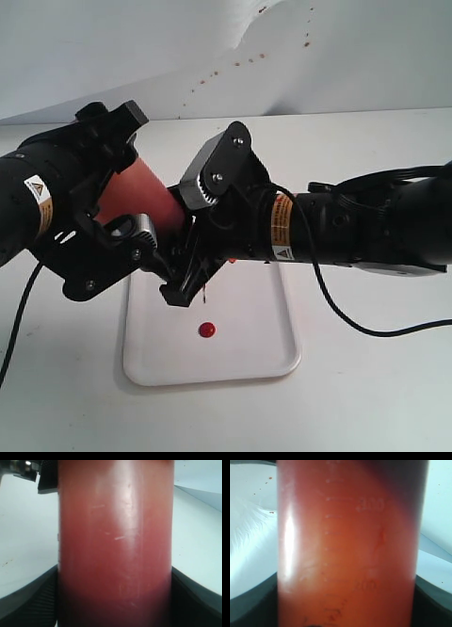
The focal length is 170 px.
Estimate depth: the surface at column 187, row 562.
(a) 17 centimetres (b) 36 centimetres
(b) 36 centimetres
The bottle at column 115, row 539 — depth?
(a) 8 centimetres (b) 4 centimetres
(a) 8 centimetres
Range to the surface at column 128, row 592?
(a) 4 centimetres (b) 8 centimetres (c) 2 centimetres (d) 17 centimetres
(b) 8 centimetres
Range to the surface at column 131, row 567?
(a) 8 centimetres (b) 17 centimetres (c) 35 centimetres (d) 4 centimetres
(a) 8 centimetres
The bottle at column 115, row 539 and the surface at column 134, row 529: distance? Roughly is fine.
1 centimetre
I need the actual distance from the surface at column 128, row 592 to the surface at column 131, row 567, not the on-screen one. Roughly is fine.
1 centimetre
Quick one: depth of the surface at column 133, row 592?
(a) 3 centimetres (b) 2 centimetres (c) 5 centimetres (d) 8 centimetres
(d) 8 centimetres
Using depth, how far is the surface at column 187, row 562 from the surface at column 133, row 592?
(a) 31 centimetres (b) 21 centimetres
(a) 31 centimetres
